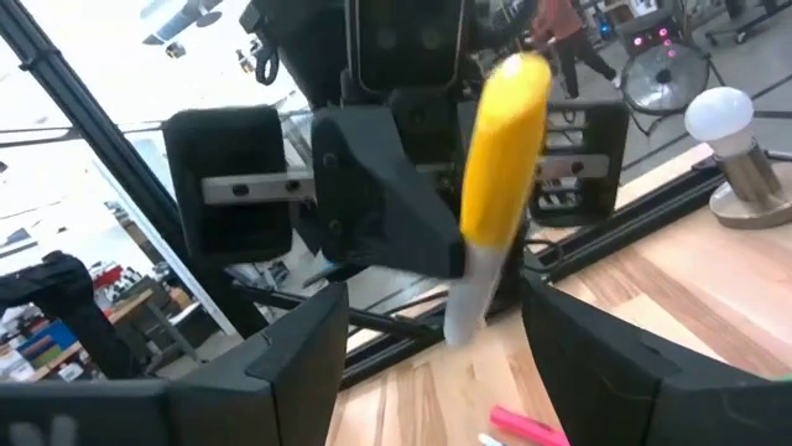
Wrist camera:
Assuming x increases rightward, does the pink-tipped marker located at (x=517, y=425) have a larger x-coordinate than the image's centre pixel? Yes.
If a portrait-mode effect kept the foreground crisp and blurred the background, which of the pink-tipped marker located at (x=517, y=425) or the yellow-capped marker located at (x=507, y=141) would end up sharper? The yellow-capped marker.
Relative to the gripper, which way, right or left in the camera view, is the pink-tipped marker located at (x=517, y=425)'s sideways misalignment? Right.
